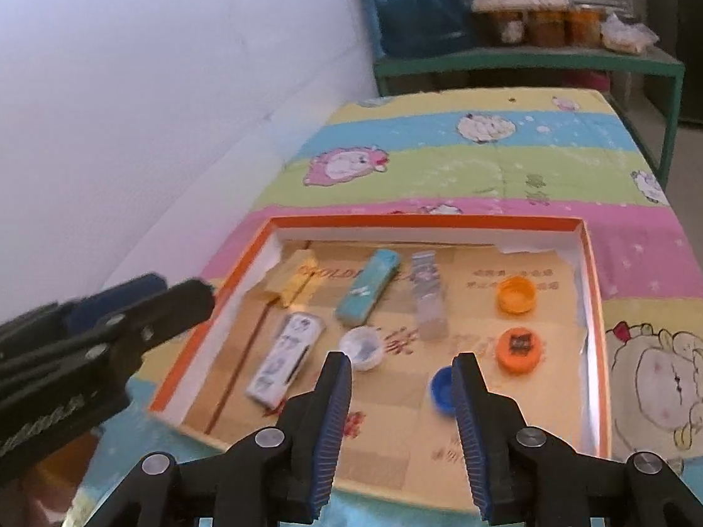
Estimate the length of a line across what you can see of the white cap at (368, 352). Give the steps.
Physical size: about 3.3 cm
Edge pixels: (351, 329), (378, 366)
Apparent size = sqrt((378 - 351)^2 + (366 - 329)^2) = 46 px
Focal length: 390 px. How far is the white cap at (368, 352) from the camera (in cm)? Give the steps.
Depth = focal length * physical size / apparent size = 390 * 3.3 / 46 = 28.0 cm
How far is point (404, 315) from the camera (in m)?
0.292
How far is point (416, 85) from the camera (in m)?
1.068
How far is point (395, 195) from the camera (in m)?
0.431
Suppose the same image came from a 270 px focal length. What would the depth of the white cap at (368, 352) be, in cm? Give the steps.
Depth = focal length * physical size / apparent size = 270 * 3.3 / 46 = 19.4 cm
